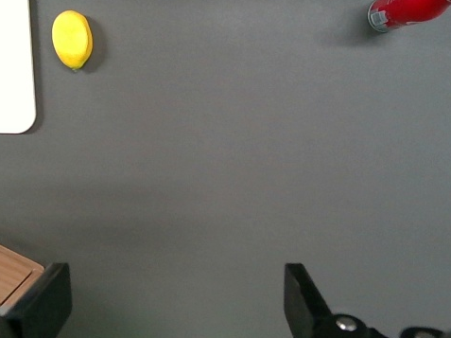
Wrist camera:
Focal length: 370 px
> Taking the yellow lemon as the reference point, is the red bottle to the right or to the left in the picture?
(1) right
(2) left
(1)
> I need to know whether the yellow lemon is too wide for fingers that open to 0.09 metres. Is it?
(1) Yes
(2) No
(2)
